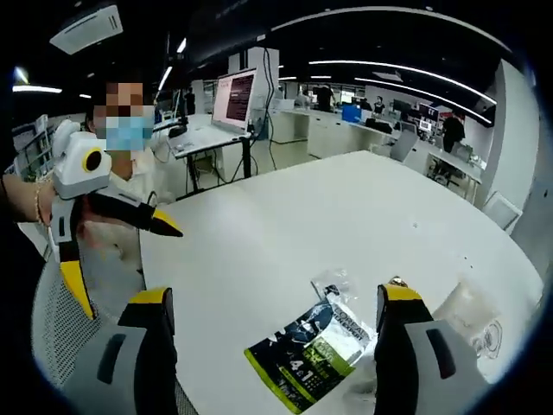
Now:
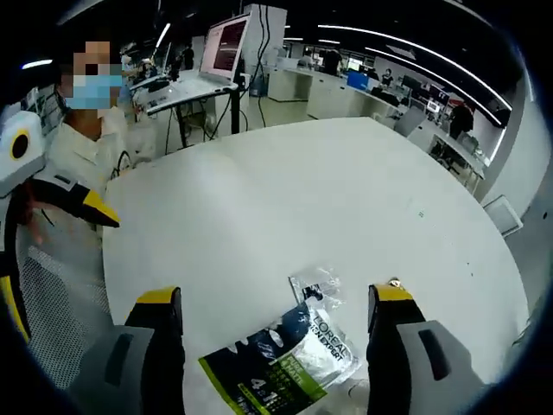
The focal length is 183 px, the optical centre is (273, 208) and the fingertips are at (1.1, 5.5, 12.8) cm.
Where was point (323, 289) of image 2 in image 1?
[339, 287]
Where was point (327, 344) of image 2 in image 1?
[348, 327]
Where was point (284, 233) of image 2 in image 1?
[303, 250]
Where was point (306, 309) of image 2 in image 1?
[328, 303]
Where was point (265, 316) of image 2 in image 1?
[294, 311]
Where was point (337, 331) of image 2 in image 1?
[354, 317]
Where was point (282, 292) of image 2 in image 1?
[306, 292]
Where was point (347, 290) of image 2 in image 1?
[358, 288]
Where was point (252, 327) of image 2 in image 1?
[286, 320]
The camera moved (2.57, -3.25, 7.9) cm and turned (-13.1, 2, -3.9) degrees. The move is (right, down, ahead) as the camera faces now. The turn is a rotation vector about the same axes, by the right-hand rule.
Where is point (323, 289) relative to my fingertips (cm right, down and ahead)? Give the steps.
Same point in image 1: (339, 287)
Lens distortion: too large to triangulate
Depth ≈ 21.6 cm
Right of the camera ≈ 6.5 cm
Down from the camera ≈ 10.5 cm
Offset = (right, down, depth) - fingertips = (6.5, 10.5, 21.6) - (1.1, 5.5, 12.8) = (5.4, 5.0, 8.8) cm
Is that point where the fingertips would close? no
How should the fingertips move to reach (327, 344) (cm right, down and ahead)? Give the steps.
Same point in image 1: (348, 327)
Lens distortion: large, but it has little effect on this depth
Corrected for the turn = (348, 327) rotated by (13.1, -2, 3.9) degrees = (327, 277)
Disparity in y = 277 - 344 = -67 px
Pixels from centre = 277 - 208 = 69 px
Depth = (focal length × move down - pixels from centre × move ahead) / disparity = (183 × (-3.25) - 69 × 7.9) / (-67) = (-594.75 - 545.1) / (-67) = -1139.85 / (-67) = 17.0 cm
Right of the camera ≈ 6.6 cm
Down from the camera ≈ 16.6 cm
Offset = (right, down, depth) - fingertips = (6.6, 16.6, 17.0) - (1.1, 5.5, 12.8) = (5.5, 11.1, 4.2) cm
Is that point where the fingertips would close? no
